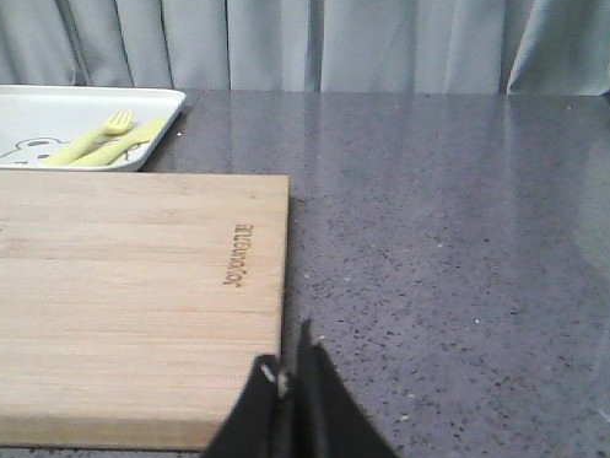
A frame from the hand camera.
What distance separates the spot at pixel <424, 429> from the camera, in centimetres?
Approx. 23 cm

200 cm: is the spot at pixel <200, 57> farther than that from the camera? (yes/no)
No

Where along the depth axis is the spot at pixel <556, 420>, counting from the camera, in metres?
Approx. 0.24 m

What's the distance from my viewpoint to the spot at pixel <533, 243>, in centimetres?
Approx. 38 cm

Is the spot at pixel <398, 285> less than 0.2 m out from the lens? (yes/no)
No

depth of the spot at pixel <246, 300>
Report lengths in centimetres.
Approx. 27 cm

